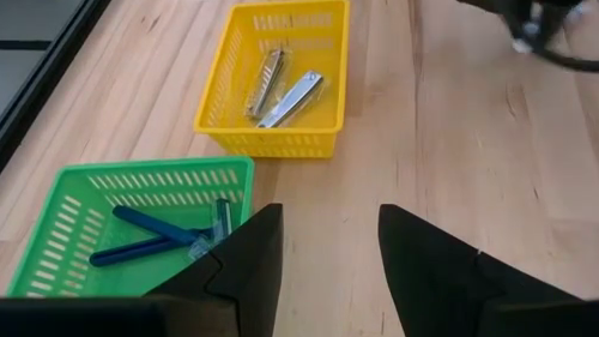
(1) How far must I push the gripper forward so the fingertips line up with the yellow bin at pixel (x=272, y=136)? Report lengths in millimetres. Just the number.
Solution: 179
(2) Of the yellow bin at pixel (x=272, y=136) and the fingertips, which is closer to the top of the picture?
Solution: the yellow bin at pixel (x=272, y=136)
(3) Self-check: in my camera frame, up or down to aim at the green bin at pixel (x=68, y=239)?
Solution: down
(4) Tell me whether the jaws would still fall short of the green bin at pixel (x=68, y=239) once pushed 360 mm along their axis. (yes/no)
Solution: no
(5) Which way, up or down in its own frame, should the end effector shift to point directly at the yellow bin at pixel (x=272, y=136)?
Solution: down
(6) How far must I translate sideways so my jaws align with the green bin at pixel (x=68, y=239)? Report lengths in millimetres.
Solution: left 180
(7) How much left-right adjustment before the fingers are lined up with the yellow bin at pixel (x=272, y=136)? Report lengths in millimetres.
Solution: left 30
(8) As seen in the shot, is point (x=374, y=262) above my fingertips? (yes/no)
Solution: no
